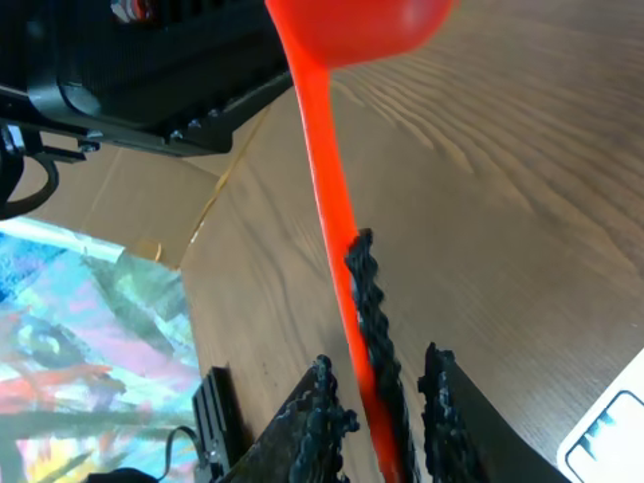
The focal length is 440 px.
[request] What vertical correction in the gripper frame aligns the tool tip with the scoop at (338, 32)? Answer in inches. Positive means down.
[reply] -2.9
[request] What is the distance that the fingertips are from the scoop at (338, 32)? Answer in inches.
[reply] 3.0
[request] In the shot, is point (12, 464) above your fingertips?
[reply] no
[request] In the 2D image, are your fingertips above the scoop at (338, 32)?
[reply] no
